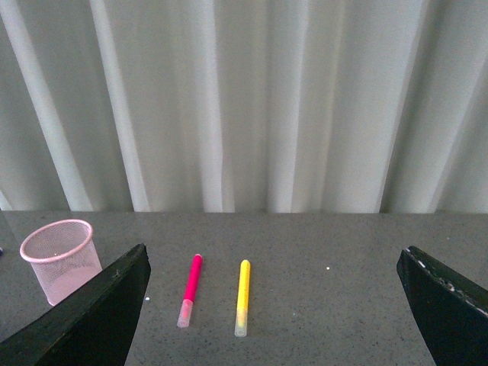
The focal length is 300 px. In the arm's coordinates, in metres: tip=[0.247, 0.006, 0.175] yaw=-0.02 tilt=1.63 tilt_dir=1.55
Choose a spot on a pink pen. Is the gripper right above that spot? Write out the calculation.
Pink pen: at (185, 313)
Spot straight below the gripper: below the picture
Gap right in the picture ≈ -0.098 m
Gap up in the picture ≈ 0.217 m
Picture right, in the arm's axes = (cos(yaw), sin(yaw)) = (cos(-0.02), sin(-0.02)) = (1.000, -0.020)
Picture up, in the arm's axes = (-sin(yaw), cos(yaw)) = (0.020, 1.000)
Move = gap right × picture right + gap up × picture up = -0.098 × (1.000, -0.020) + 0.217 × (0.020, 1.000) = (-0.094, 0.219) m
Goal = tip + move = (0.247, 0.006) + (-0.094, 0.219) = (0.153, 0.225) m
Length of the move = √((-0.094)² + 0.219²) = 0.238 m
Lined up (within 0.02 m)? 0.238 ≥ 0.02, so no
